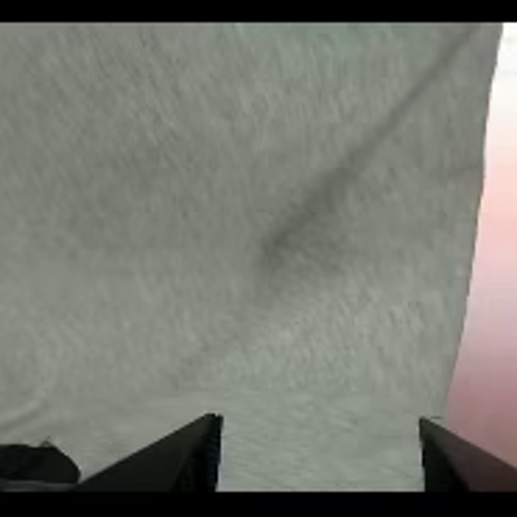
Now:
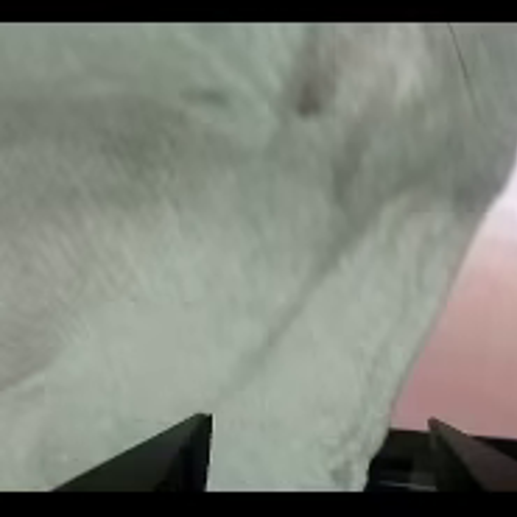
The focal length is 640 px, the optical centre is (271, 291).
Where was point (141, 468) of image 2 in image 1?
on the gripper
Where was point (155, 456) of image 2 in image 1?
on the gripper
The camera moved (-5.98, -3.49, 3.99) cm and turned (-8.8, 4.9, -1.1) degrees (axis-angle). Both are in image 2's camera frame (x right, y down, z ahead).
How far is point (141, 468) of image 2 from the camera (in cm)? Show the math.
Same point in image 1: it moves with the camera, so can't triangulate
Depth by eye: about 14.0 cm
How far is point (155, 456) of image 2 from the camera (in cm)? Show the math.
Same point in image 1: it moves with the camera, so can't triangulate
Depth by eye: about 14.8 cm
